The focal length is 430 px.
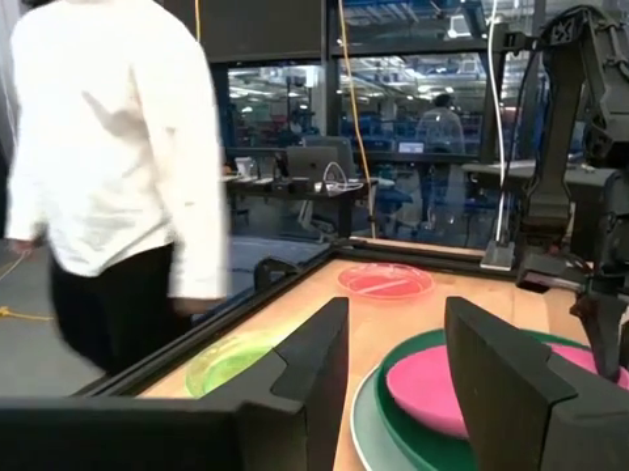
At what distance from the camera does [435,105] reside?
3.267 metres

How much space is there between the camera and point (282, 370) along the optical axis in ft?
0.219

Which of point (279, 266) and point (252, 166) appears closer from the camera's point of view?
point (279, 266)

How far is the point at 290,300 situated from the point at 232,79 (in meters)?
3.414

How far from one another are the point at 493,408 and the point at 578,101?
0.656m

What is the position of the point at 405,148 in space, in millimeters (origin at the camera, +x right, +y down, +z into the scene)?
(743, -708, 3396)

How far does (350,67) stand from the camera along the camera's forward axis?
3.408 metres

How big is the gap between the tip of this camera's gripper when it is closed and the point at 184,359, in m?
0.411

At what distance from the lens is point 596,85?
1.385ft

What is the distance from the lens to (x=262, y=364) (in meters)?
0.069

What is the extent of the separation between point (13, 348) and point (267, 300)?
2023 millimetres

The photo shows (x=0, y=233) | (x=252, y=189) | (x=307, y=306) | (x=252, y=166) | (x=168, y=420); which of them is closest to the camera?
(x=168, y=420)

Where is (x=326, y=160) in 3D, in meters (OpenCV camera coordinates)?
(0.070, -0.395, 2.238)

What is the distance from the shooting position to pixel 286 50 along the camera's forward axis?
3223mm

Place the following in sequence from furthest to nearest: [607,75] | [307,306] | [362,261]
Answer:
[362,261] → [307,306] → [607,75]

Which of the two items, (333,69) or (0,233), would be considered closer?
(333,69)

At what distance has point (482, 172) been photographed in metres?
1.133

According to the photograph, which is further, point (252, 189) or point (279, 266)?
point (252, 189)

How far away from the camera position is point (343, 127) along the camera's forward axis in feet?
11.380

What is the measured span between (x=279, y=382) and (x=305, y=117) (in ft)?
11.935

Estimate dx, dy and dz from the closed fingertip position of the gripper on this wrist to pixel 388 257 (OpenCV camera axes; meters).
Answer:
(0.117, 0.020, 0.668)

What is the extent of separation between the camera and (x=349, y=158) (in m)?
2.262

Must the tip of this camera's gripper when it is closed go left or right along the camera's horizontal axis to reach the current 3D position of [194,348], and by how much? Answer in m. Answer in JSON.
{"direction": "left", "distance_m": 0.153}

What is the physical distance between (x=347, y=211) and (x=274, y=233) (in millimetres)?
1525

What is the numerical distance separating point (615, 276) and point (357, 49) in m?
3.390

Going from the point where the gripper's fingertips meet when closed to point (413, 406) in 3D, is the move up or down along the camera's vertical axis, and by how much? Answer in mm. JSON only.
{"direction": "down", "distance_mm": 114}

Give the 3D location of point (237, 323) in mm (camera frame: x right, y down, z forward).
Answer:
(-96, 112, 548)
